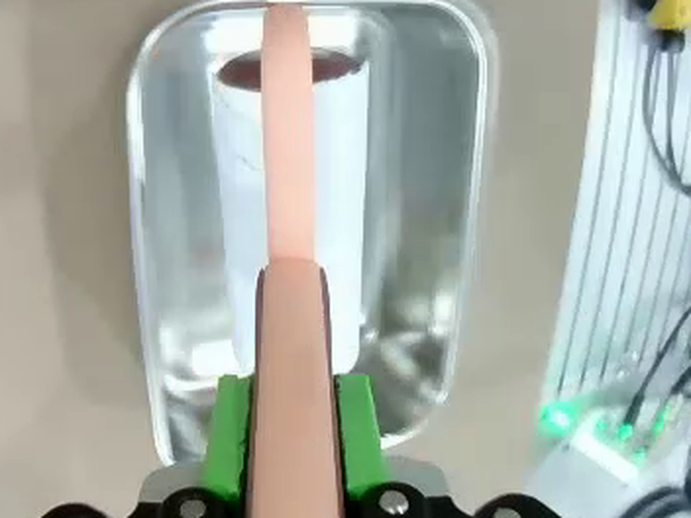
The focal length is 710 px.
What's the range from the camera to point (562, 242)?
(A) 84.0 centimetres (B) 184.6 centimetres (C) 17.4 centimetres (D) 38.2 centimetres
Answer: D
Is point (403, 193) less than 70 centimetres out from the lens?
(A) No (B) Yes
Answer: B
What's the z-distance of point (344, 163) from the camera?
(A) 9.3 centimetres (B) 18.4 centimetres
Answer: B
